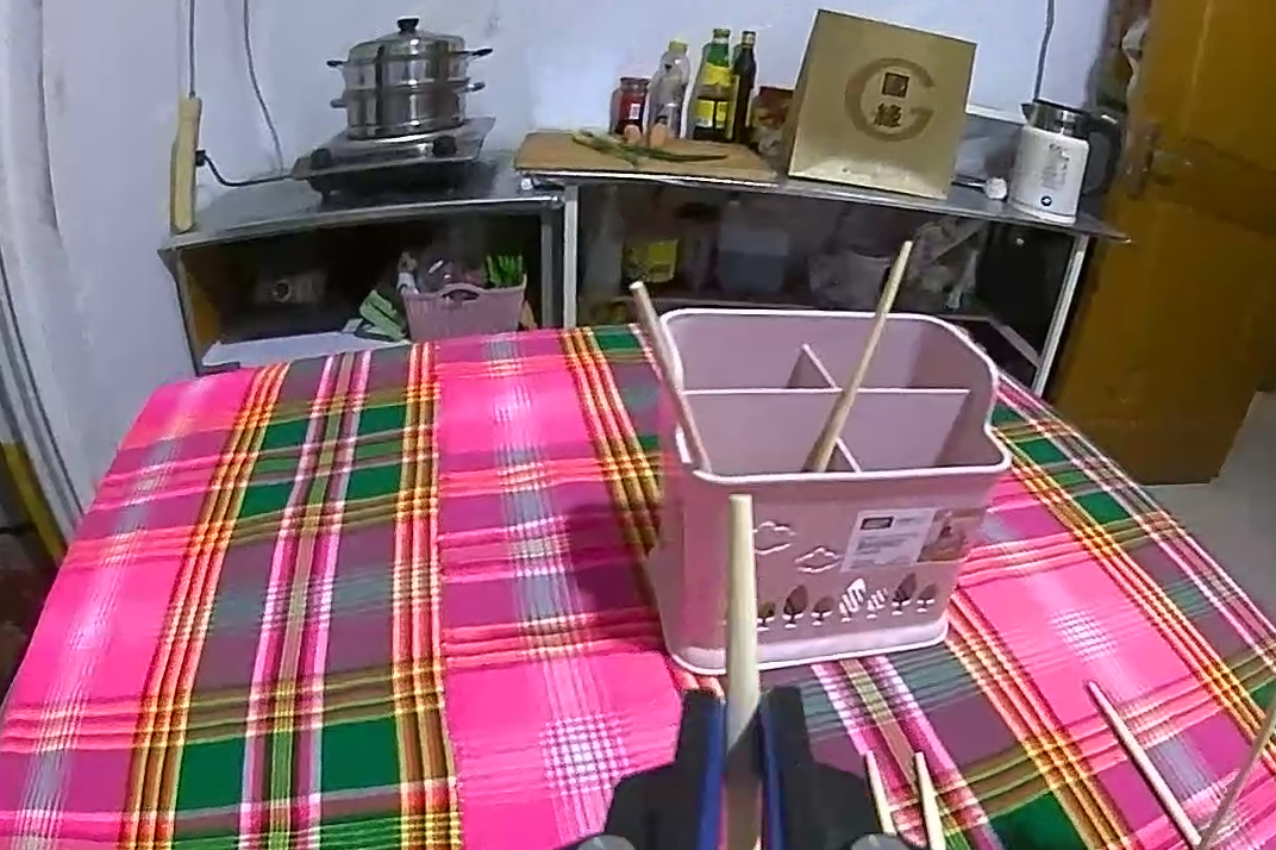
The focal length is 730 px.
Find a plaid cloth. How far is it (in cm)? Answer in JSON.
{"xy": [346, 641], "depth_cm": 32.1}
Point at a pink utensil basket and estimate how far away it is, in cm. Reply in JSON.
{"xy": [863, 544], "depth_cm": 31.4}
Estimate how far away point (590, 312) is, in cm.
153.4
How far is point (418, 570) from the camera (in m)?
0.365
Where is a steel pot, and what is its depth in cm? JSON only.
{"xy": [406, 82], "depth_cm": 101.1}
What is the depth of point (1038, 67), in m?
1.455
